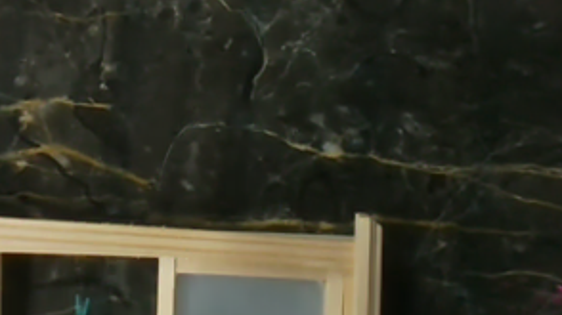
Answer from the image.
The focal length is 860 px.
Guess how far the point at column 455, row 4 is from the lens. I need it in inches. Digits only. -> 11.3
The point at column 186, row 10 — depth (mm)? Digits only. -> 280
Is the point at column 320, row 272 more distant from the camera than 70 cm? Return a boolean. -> false
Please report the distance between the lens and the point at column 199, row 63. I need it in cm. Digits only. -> 28.2
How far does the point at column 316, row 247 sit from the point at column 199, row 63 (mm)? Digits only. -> 70
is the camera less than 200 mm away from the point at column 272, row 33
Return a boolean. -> false
